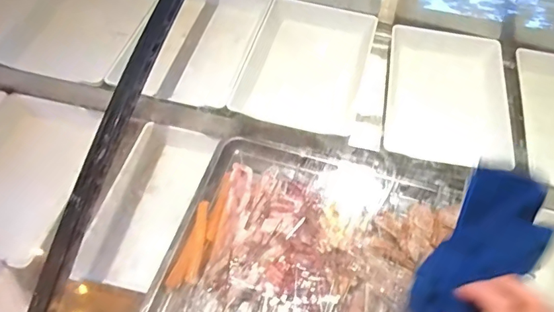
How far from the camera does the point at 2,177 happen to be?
2.647 feet

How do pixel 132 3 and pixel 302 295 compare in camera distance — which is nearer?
pixel 302 295

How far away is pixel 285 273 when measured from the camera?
62.4 cm

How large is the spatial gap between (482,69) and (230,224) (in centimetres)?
50.8

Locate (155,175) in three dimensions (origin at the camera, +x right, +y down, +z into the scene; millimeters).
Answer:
(-210, 34, 813)

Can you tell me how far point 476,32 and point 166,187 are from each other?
0.64m

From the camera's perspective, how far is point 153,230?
2.492ft

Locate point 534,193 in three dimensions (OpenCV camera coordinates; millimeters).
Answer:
(222, 32, 370)

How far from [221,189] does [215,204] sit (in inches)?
1.05

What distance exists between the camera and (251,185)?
0.71 m

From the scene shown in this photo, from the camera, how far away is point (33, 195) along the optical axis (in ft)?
2.77

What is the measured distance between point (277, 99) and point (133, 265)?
0.34m

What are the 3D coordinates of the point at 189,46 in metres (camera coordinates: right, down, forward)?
(-0.158, -0.200, 0.845)

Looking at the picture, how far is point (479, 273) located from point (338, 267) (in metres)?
0.28

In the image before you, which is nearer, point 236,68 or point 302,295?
point 302,295

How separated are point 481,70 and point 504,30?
105 mm

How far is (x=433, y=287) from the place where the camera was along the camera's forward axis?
1.275 ft

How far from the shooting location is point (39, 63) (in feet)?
2.79

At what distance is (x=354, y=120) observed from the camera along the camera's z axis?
0.75 m

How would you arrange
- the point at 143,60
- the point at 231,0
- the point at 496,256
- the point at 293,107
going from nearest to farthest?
1. the point at 496,256
2. the point at 143,60
3. the point at 293,107
4. the point at 231,0

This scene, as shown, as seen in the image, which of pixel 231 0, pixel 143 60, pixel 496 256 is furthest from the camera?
pixel 231 0

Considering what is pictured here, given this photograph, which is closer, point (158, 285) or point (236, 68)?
point (158, 285)

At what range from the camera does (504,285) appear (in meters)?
0.34
